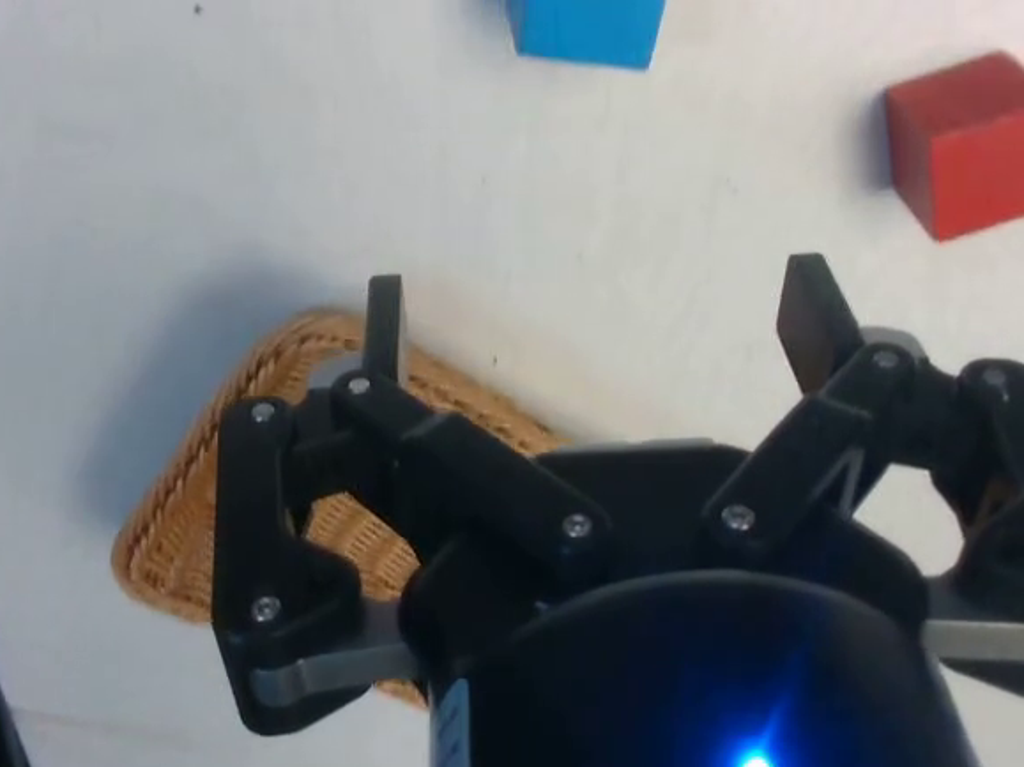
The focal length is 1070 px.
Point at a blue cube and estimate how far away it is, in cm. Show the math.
Position in the image: (586, 29)
Edge pixels: (513, 35), (657, 35)
Span in the image = 657 - 513 = 144 px
Real span ~ 5.0 cm
Distance = focal length * real span / span in the image = 1070 * 5.0 / 144 = 37.2 cm
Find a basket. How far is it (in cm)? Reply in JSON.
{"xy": [183, 531], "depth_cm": 54.5}
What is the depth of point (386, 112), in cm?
44.6
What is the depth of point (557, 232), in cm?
48.6
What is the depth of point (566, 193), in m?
0.474
